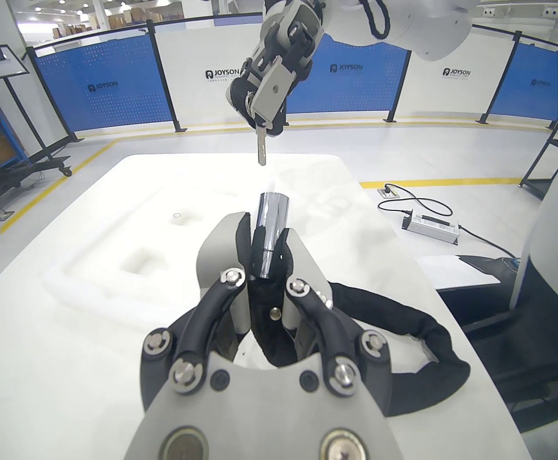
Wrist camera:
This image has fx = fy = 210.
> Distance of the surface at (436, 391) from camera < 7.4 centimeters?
No
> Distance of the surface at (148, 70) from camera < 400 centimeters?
Yes
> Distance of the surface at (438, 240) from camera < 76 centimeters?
No
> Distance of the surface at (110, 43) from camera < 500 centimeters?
Yes
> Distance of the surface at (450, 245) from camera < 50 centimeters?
No
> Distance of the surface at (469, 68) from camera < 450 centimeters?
Yes
